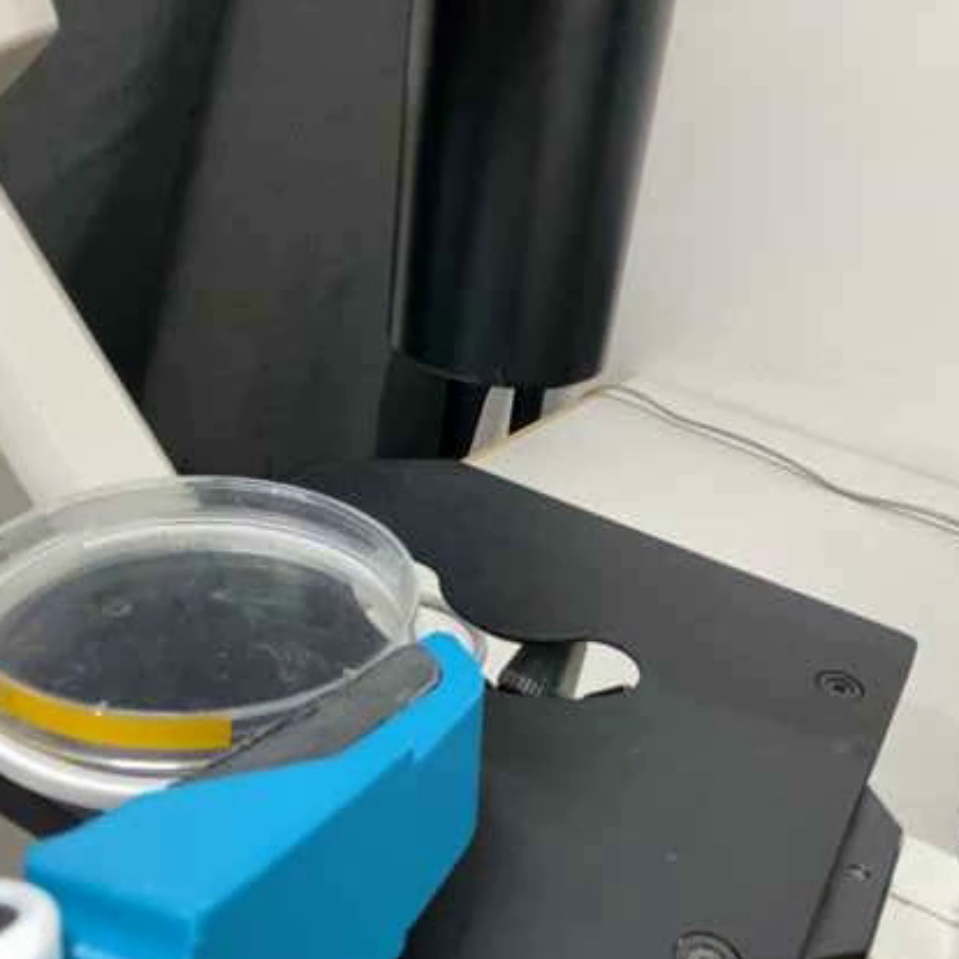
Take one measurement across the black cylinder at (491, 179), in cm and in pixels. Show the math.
Physical span ≈ 4.2 cm
Edge pixels: (412, 172), (633, 194)
Span in pixels = √((633 - 412)² + (194 - 172)²) = 222 px
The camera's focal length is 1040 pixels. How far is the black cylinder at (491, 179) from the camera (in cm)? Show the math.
Distance from the camera = focal length · physical span / span in pixels = 1040 · 4.2 / 222 = 19.7 cm
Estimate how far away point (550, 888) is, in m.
0.20
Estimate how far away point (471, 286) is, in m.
0.20
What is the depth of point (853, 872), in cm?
22.5
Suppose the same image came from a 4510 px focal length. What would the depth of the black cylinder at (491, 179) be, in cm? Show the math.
Distance from the camera = focal length · physical span / span in pixels = 4510 · 4.2 / 222 = 85.3 cm
